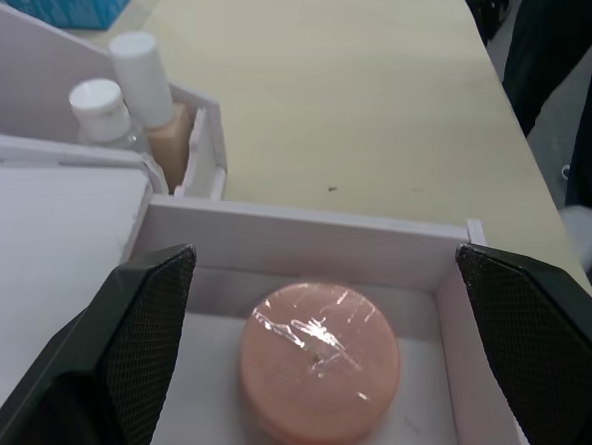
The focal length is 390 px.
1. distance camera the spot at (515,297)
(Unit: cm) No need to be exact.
8 cm or so.
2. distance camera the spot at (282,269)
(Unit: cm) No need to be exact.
17 cm or so.
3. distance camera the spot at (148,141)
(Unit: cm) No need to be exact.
21 cm or so.
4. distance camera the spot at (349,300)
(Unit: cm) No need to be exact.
15 cm or so.
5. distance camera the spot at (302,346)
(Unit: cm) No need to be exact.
14 cm or so.
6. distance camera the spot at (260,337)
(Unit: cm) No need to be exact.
14 cm or so.
